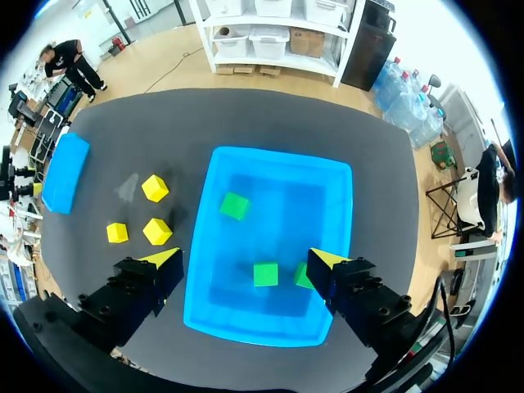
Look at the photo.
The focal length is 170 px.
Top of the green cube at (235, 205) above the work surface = 3.6 centimetres
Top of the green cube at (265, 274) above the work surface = 4.0 centimetres
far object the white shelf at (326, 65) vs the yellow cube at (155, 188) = the white shelf
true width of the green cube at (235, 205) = 3.2 centimetres
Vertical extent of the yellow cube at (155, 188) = 3.0 centimetres
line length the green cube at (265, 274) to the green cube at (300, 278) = 4.7 centimetres
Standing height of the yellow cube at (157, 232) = 3.1 centimetres
